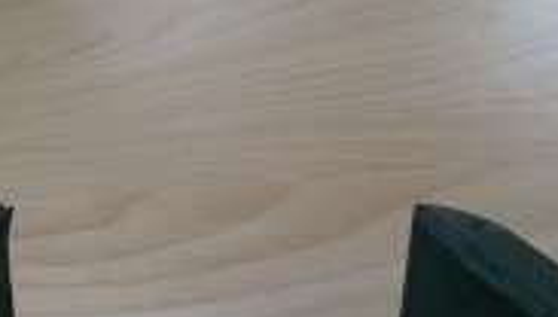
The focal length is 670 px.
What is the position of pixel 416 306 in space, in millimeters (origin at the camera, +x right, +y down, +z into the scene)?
(19, 22, 100)

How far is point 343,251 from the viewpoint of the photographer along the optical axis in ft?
0.592

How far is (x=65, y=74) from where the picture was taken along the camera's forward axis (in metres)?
0.288

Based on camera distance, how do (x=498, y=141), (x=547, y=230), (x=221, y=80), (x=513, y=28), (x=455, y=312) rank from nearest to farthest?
1. (x=455, y=312)
2. (x=547, y=230)
3. (x=498, y=141)
4. (x=513, y=28)
5. (x=221, y=80)

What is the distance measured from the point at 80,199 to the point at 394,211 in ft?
0.358

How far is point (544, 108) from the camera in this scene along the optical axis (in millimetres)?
192

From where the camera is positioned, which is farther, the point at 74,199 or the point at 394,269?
the point at 74,199

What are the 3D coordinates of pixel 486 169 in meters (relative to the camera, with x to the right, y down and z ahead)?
(0.052, 0.003, 0.185)

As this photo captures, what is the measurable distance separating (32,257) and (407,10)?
0.499 feet

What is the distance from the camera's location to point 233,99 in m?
0.238

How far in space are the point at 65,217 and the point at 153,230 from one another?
0.039 meters

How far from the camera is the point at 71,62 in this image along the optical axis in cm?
29.3

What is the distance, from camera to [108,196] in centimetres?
22.4

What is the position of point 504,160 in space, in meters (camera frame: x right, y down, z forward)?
(0.057, 0.001, 0.185)

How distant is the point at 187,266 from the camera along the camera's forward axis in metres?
0.193

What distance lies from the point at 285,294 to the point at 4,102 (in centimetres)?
18.2

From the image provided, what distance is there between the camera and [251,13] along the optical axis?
0.882 feet

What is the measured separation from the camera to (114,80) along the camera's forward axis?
27.1cm

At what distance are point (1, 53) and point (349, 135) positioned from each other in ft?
0.667

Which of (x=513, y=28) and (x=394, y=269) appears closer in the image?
(x=394, y=269)

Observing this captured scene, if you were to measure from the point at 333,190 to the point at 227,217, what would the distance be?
32mm

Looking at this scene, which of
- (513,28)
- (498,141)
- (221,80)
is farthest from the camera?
(221,80)
